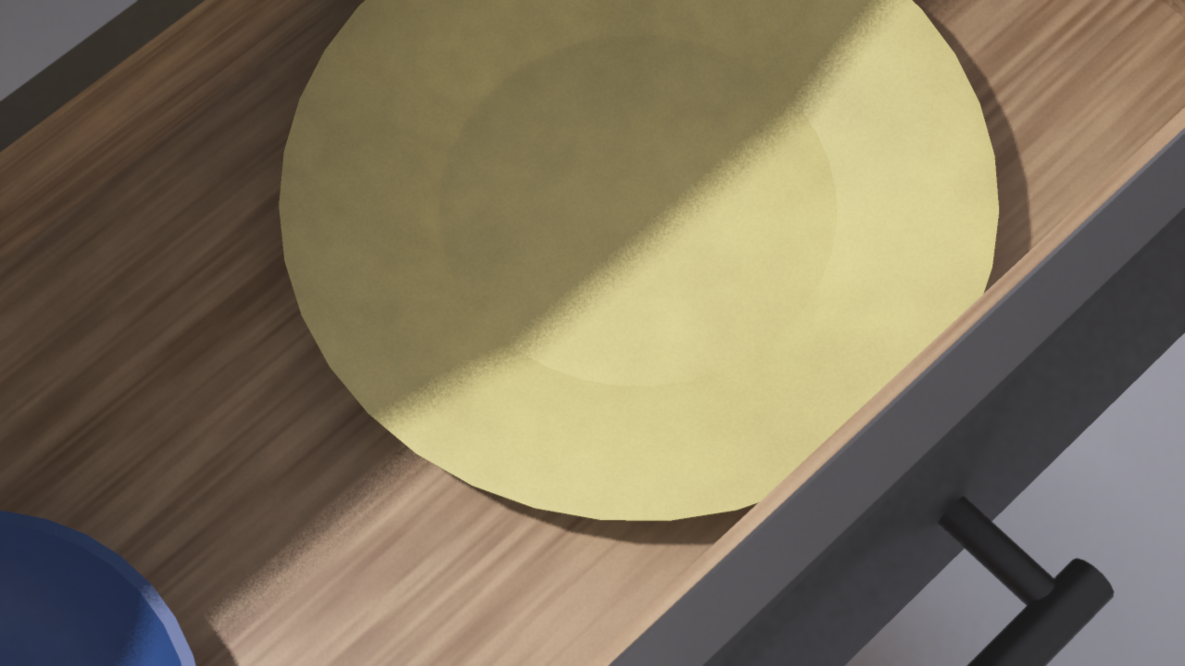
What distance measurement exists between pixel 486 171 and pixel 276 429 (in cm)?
8.8

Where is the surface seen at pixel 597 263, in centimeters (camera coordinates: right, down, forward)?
(0.1, -1.8, 49.9)

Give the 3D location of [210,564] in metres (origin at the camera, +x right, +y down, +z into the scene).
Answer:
(-0.093, 0.057, 0.471)

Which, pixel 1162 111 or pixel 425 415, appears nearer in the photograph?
pixel 425 415

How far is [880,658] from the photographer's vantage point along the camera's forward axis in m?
0.790

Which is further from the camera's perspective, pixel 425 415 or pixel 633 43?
pixel 633 43

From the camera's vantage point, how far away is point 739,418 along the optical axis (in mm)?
473

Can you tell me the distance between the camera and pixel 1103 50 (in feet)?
1.732

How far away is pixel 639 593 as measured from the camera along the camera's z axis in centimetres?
46.6

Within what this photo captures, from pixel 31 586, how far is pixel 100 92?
12.5 centimetres

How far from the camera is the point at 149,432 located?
1.593 feet

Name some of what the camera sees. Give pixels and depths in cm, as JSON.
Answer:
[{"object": "plate", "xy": [632, 234], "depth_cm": 50.2}]

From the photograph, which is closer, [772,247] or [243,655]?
[243,655]

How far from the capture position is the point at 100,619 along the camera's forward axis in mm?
454

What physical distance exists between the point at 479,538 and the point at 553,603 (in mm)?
25

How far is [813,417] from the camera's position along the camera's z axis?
47.0 centimetres

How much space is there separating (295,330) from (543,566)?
91 millimetres

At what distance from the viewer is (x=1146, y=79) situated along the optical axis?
0.524 meters
